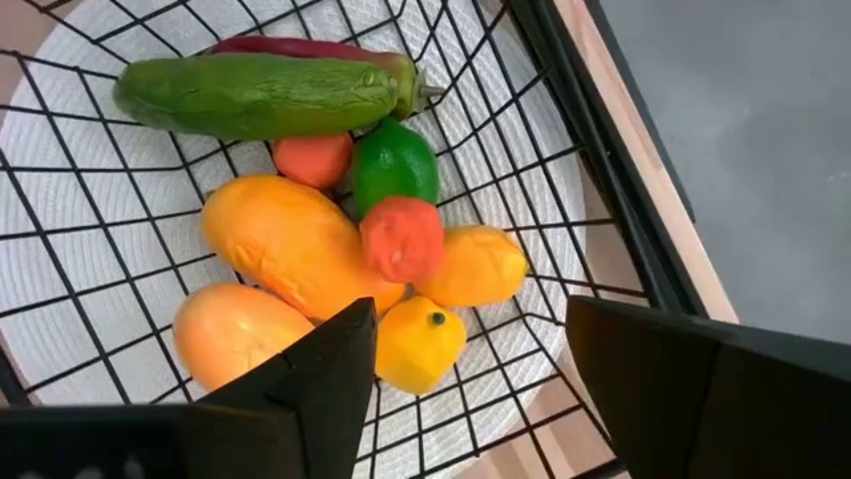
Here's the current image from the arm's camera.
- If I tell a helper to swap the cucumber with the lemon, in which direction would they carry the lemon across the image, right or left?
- Left.
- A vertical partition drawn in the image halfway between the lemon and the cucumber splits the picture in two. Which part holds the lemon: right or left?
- Right.
